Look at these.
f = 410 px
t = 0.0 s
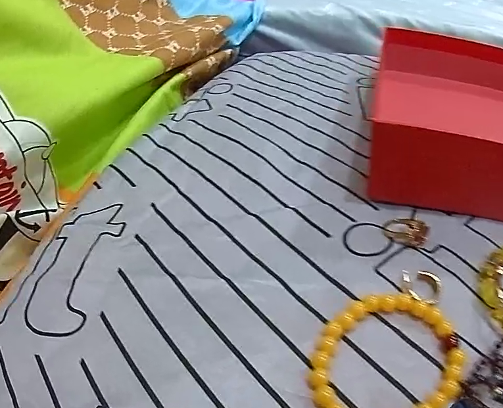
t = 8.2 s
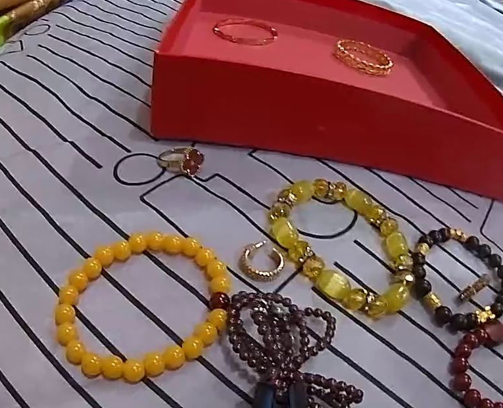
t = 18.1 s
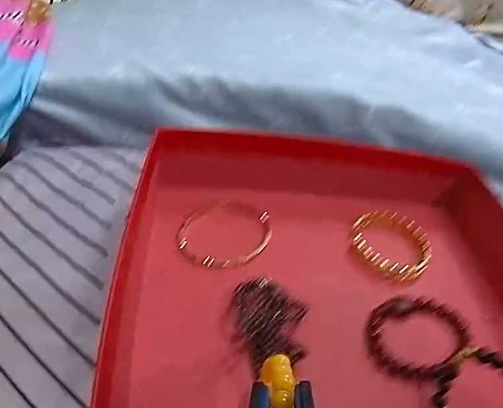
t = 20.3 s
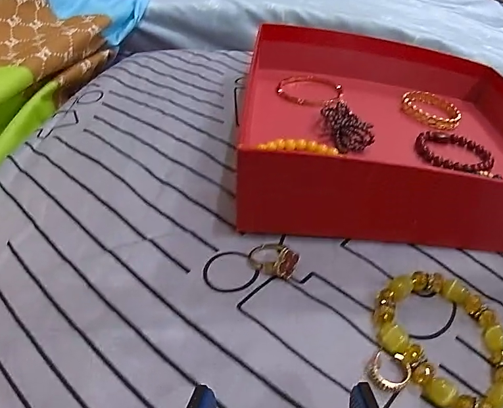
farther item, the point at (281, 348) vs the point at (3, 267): The point at (3, 267)
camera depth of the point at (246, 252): 7.6 inches
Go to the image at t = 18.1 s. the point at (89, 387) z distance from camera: 6.5 inches
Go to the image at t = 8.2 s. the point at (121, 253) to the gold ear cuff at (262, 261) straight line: 2.2 inches
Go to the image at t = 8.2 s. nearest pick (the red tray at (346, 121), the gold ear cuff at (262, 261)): The gold ear cuff
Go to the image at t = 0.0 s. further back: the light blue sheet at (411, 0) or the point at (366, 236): The light blue sheet at (411, 0)
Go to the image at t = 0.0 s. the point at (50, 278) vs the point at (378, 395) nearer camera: The point at (378, 395)
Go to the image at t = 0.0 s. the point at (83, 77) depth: 12.5 inches
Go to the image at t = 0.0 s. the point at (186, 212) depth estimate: 8.9 inches
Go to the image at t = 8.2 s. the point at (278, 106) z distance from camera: 7.8 inches
